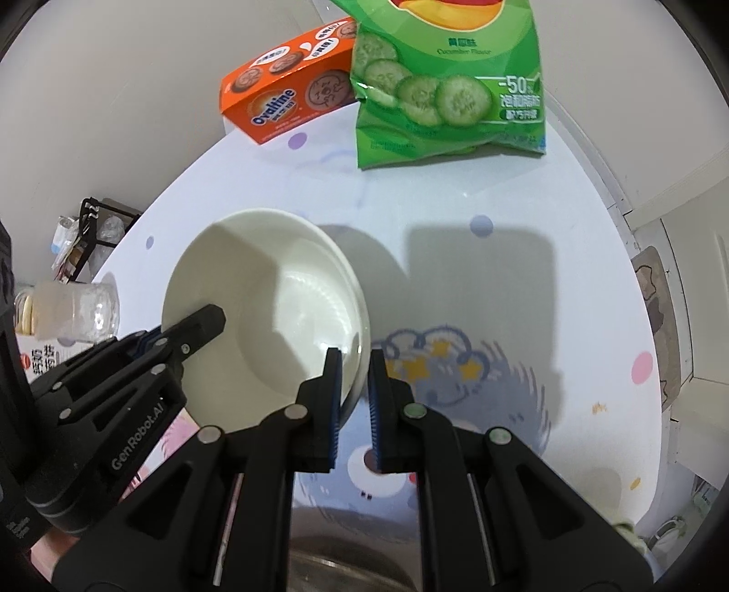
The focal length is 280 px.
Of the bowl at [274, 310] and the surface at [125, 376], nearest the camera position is the surface at [125, 376].
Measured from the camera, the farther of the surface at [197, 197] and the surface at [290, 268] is the surface at [197, 197].
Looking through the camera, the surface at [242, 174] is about 20.6 centimeters away.
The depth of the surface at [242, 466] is 6.2 centimeters.
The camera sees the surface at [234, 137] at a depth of 21.5 centimeters.
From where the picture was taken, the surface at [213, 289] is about 14.2 centimeters away.
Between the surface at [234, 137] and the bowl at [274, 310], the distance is 17.2 centimeters.
